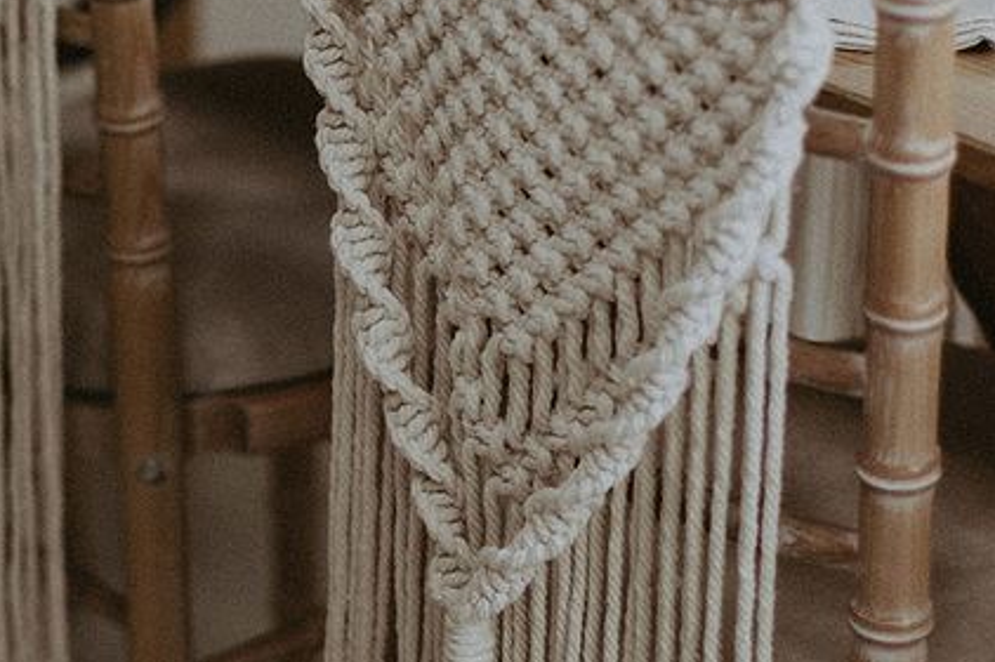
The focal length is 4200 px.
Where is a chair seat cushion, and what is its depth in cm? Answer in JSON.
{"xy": [215, 229], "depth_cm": 245.6}
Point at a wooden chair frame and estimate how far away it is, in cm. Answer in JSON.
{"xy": [128, 180], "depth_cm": 231.4}
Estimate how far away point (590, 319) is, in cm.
198.5
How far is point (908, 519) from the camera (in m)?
1.95
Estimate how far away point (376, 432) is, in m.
2.12
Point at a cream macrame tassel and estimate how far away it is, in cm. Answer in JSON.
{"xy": [545, 474], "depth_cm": 201.8}
